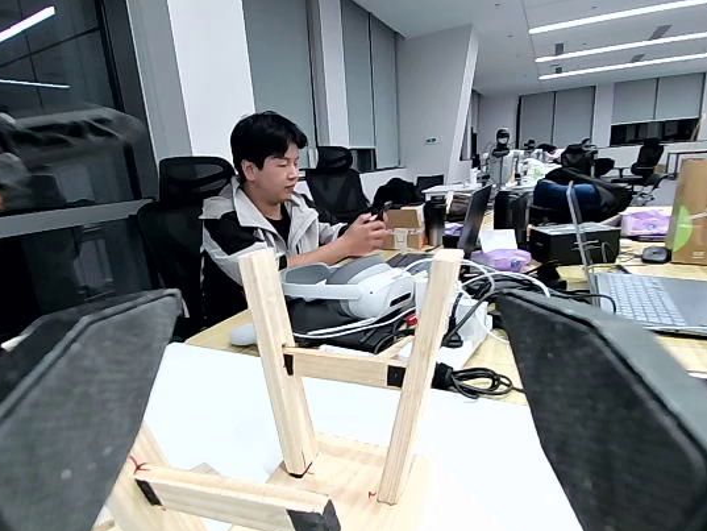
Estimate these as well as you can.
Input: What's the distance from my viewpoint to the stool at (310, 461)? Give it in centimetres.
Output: about 40.1 cm
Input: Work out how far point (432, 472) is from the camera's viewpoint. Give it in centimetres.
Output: about 39.9 cm
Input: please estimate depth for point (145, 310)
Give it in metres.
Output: about 0.082 m
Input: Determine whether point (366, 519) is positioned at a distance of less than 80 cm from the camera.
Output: yep
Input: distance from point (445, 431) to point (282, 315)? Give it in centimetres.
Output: about 23.9 cm
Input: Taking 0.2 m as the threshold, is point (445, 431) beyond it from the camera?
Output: yep
